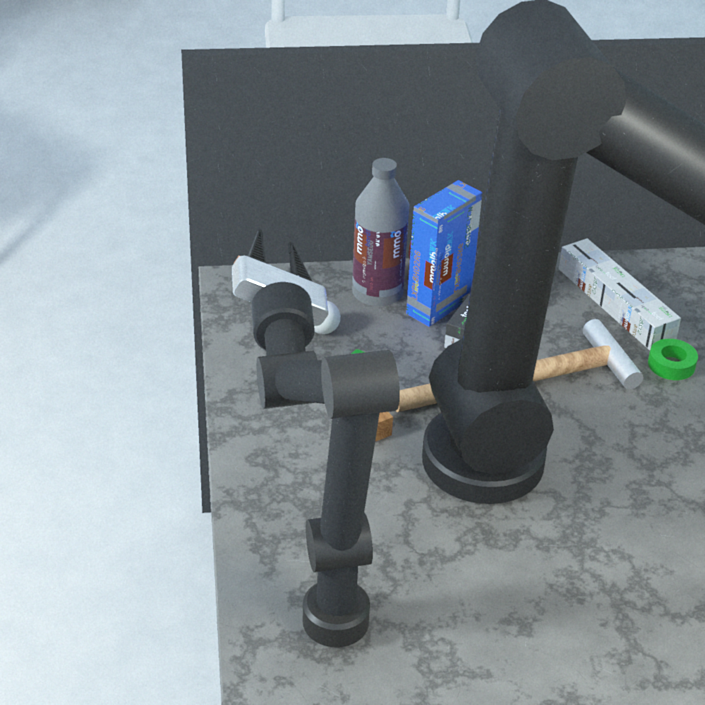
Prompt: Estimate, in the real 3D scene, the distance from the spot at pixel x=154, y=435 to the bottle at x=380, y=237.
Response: 1.12 m.

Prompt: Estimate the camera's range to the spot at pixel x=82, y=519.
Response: 2.69 m.

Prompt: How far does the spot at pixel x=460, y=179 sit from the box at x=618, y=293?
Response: 0.47 m.

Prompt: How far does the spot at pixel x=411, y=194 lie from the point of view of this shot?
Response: 2.32 m.

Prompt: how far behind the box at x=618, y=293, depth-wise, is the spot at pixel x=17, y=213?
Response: 1.51 m.

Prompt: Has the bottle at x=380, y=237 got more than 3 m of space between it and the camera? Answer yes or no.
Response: No.

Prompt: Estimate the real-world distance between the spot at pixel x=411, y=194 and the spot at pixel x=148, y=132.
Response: 1.55 m.

